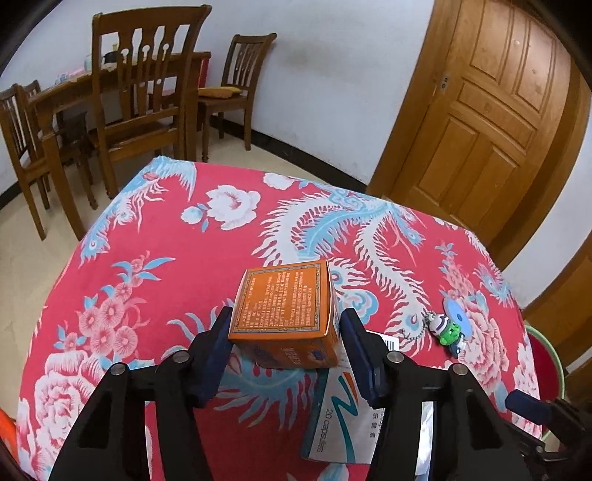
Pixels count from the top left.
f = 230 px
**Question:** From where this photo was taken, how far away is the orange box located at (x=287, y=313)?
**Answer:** Approximately 4.0 in

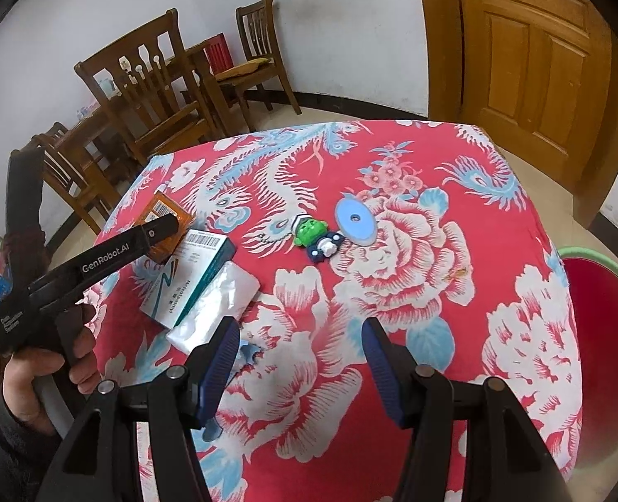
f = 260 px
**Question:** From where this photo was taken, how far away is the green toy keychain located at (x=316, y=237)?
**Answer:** Approximately 7.4 in

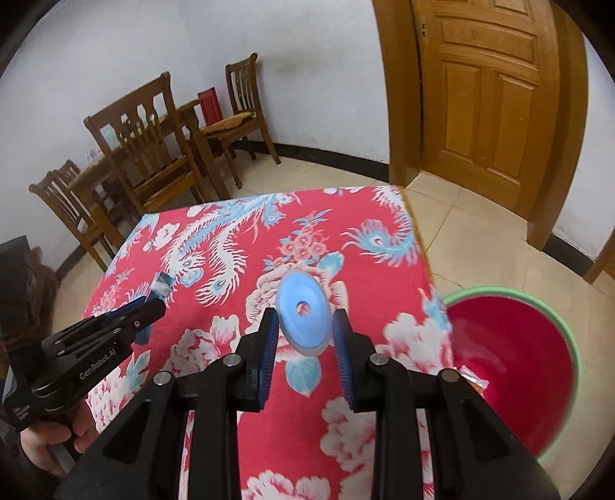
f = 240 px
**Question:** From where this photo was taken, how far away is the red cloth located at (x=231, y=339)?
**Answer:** Approximately 8.9 in

